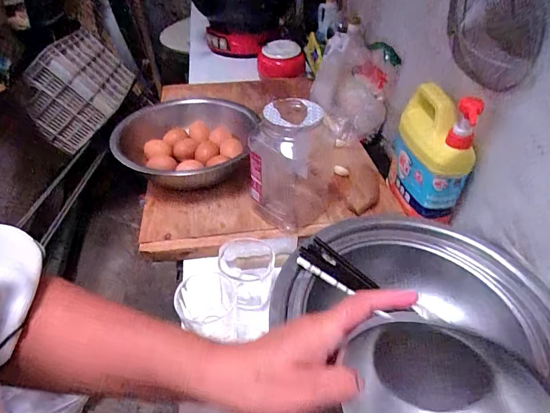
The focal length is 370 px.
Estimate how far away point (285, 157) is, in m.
0.509
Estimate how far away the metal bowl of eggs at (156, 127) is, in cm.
68.3
